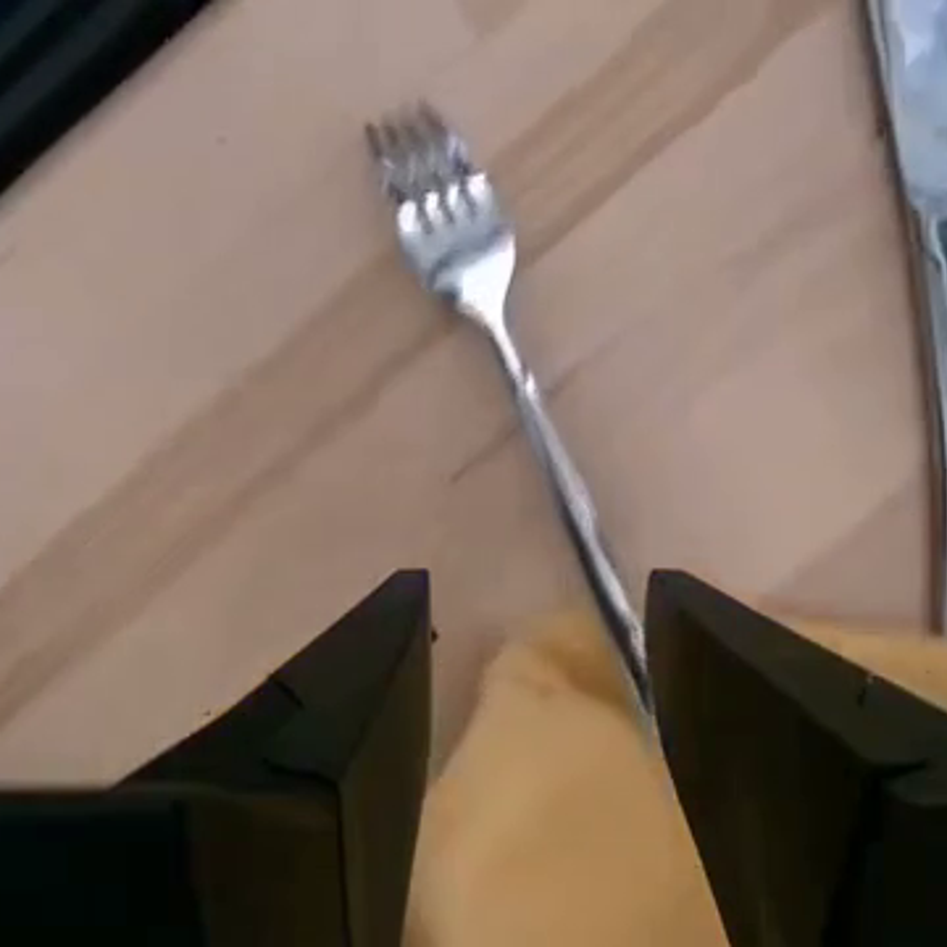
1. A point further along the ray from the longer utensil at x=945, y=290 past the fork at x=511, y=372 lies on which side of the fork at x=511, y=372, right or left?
left
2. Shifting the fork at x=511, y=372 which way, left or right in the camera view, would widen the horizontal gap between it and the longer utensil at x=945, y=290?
left
